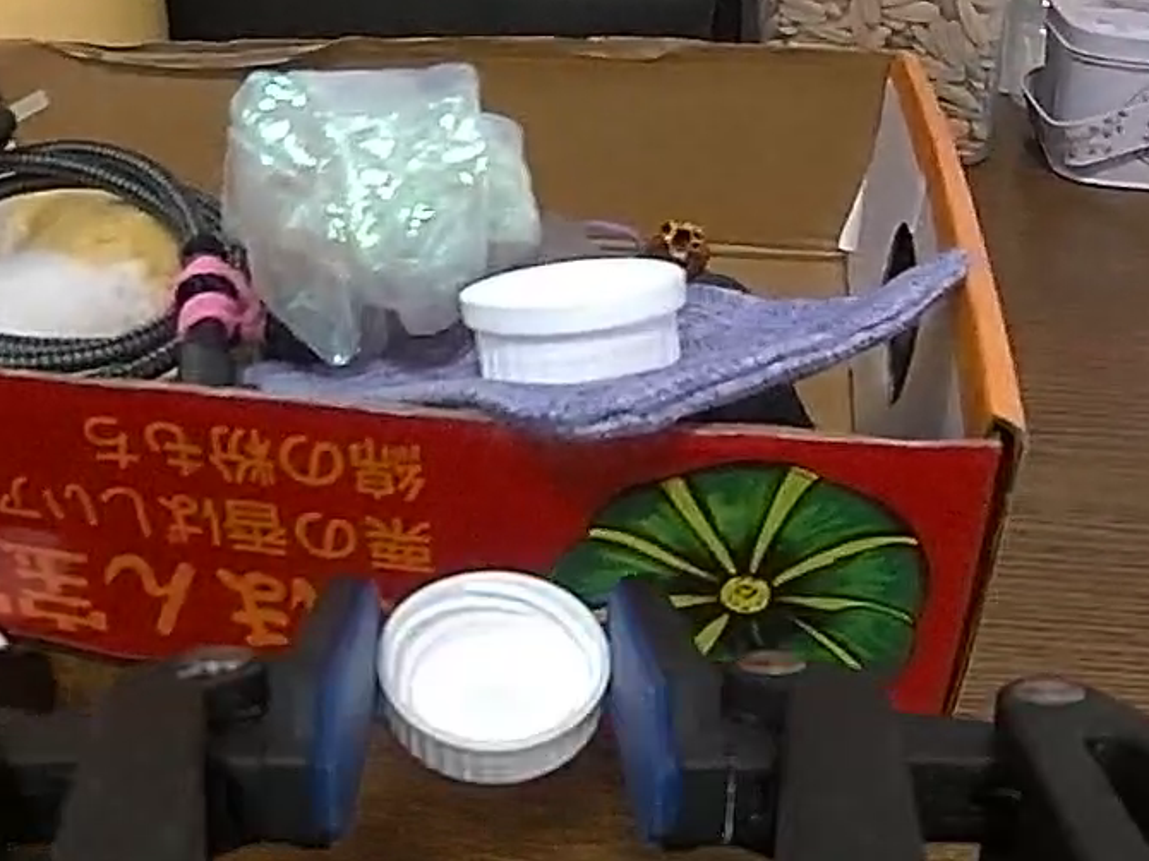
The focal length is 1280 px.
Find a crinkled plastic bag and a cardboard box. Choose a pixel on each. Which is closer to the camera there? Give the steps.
Crinkled plastic bag: pixel (371, 192), depth ≈ 23.9 cm
Cardboard box: pixel (114, 518), depth ≈ 21.2 cm
Compare the depths: 21.2 < 23.9
Closer: cardboard box
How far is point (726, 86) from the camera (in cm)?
38.4
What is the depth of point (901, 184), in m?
0.323
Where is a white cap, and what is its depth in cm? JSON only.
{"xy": [494, 666], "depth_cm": 12.3}
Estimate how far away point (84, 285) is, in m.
0.281
